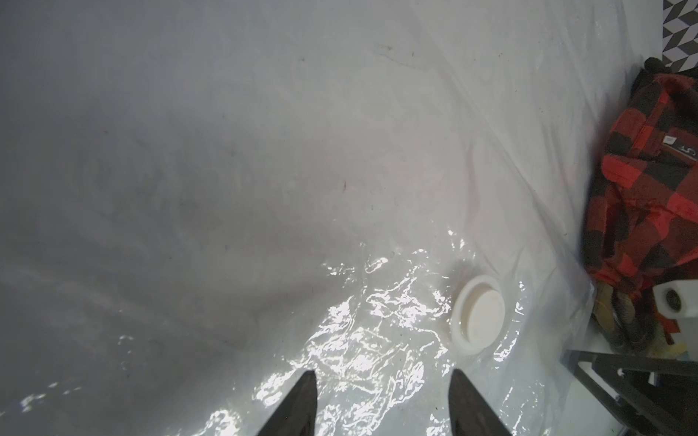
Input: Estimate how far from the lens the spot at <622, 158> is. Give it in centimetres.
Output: Around 25.3 centimeters
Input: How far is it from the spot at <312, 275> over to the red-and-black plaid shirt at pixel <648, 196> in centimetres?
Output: Around 34.3 centimeters
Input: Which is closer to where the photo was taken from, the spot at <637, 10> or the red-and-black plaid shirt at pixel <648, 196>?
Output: The red-and-black plaid shirt at pixel <648, 196>
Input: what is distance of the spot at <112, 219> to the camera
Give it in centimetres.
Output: Around 9.3 centimeters
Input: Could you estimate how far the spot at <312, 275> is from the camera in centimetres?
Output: Around 12.8 centimeters
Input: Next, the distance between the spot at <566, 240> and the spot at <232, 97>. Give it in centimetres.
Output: Around 32.9 centimeters
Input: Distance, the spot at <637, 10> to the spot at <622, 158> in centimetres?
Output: Around 26.4 centimeters
